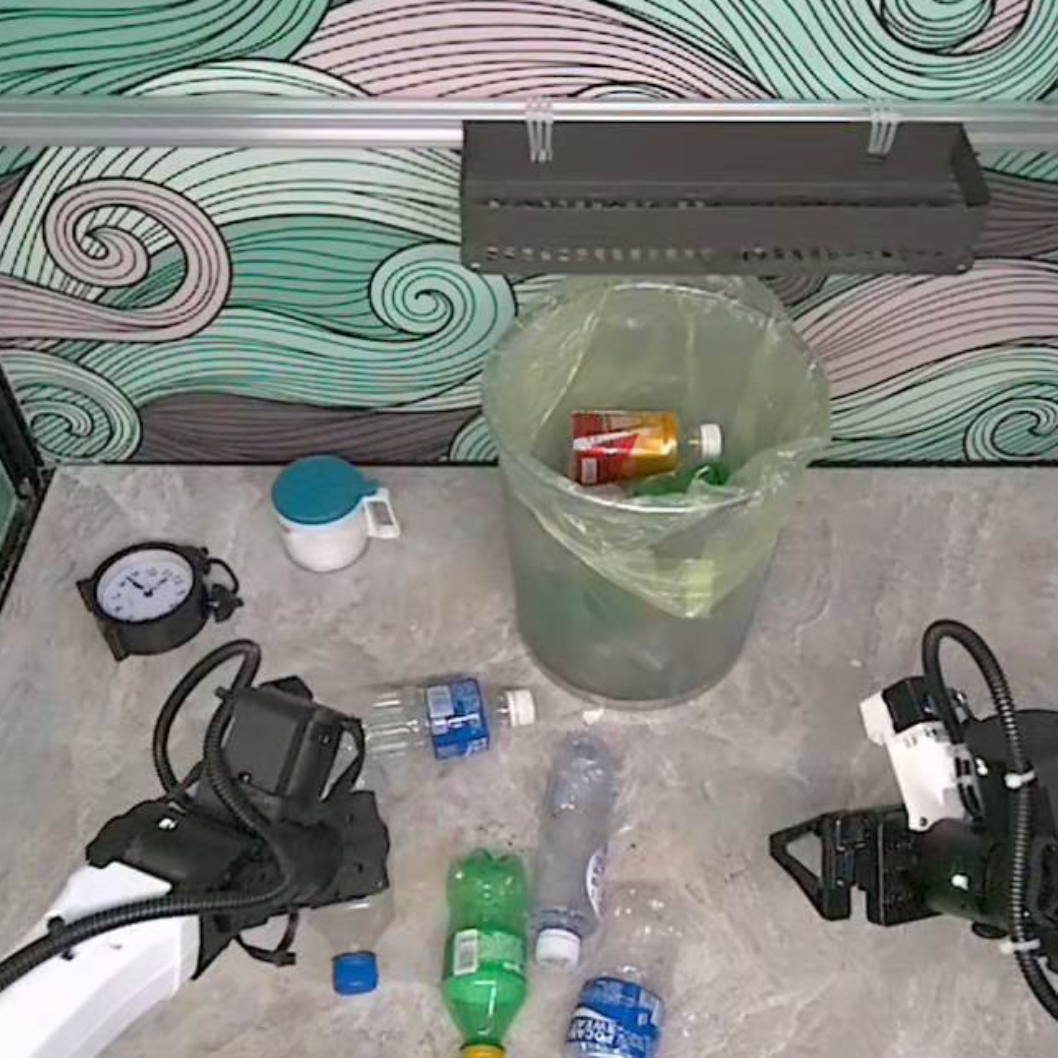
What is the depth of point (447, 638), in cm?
110.1
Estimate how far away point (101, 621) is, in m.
1.070
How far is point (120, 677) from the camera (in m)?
1.073
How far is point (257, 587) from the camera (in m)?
1.136
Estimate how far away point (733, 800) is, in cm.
99.1
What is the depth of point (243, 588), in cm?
113.6
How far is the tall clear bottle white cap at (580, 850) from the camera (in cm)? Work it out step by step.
Physical size ≈ 18.9 cm
Edges: (565, 964), (596, 736)
Size in the image = √((596 − 565)² + (964 − 736)²) = 230 px
Focal length ≈ 1190 px
Distance = focal length × physical size ÷ size in the image = 1190 × 18.9 ÷ 230 = 97.8 cm
